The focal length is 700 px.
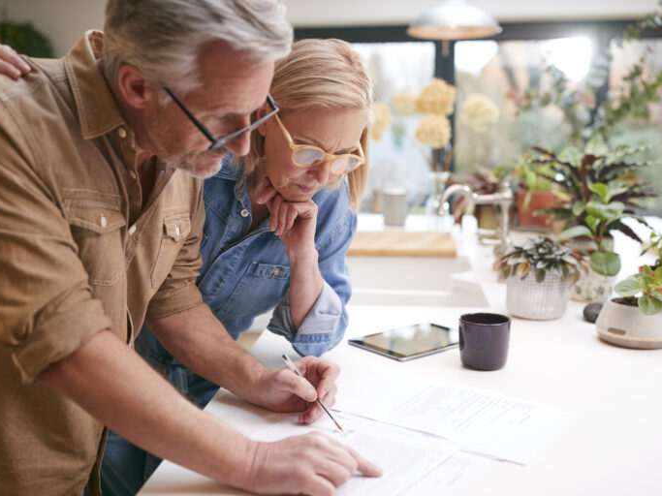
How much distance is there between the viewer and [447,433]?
43.9 inches

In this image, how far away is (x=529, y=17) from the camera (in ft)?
17.7

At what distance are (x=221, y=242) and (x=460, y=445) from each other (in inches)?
27.5

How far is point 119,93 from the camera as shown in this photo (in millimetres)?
997

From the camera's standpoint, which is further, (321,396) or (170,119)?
(321,396)

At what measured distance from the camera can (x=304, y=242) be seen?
4.80 ft

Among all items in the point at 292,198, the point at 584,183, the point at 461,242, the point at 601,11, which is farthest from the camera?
the point at 601,11

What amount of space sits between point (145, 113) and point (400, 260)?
2.11m

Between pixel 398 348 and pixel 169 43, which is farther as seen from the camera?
pixel 398 348

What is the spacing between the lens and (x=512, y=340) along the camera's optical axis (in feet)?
5.41

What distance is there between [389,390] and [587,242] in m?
1.21

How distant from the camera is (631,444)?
43.4 inches

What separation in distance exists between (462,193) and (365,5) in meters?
3.09

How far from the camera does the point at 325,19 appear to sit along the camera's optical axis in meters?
5.54

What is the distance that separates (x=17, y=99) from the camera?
36.0 inches

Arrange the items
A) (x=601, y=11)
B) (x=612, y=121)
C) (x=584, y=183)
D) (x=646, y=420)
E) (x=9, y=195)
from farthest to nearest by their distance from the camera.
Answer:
(x=601, y=11)
(x=612, y=121)
(x=584, y=183)
(x=646, y=420)
(x=9, y=195)

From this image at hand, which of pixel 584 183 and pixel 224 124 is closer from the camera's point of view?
pixel 224 124

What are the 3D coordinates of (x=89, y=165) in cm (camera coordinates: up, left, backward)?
(12, 34, -98)

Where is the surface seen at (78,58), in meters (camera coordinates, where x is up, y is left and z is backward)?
(0.27, 0.37, -1.02)

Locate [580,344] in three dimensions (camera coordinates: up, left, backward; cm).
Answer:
(-22, -57, -162)

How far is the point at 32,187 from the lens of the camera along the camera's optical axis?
874mm

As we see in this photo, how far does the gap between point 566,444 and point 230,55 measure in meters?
0.77

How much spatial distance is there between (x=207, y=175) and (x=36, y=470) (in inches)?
20.4
